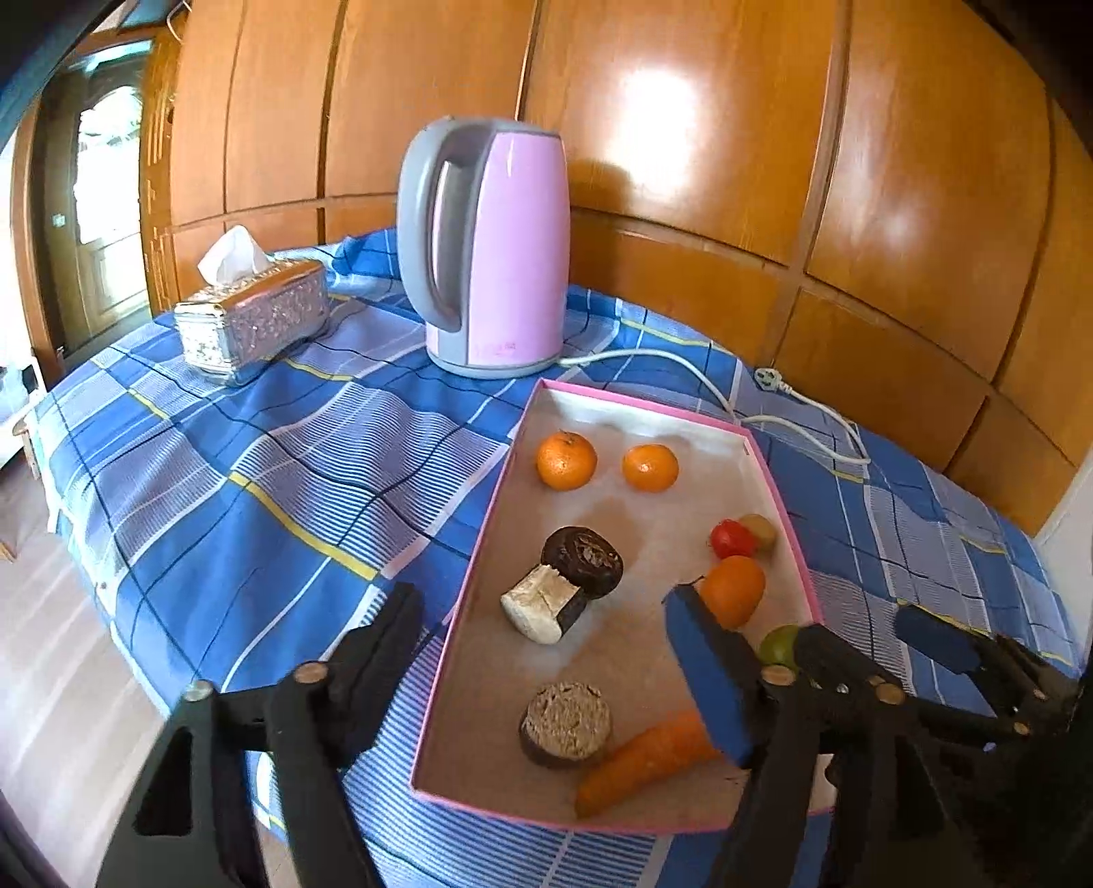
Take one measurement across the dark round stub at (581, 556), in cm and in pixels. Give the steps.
True size ≈ 4.2 cm
Endpoints: (552, 534), (617, 584)
Size in pixels = √((617 − 552)² + (584 − 534)²) = 82 px
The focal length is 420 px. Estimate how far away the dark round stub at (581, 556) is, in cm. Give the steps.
Distance from the camera = focal length × true size / size in pixels = 420 × 4.2 / 82 = 21.5 cm
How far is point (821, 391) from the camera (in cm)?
47.9
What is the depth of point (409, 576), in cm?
20.7
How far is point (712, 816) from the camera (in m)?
0.13
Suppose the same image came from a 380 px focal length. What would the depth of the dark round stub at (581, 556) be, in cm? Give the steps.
Distance from the camera = focal length × true size / size in pixels = 380 × 4.2 / 82 = 19.5 cm
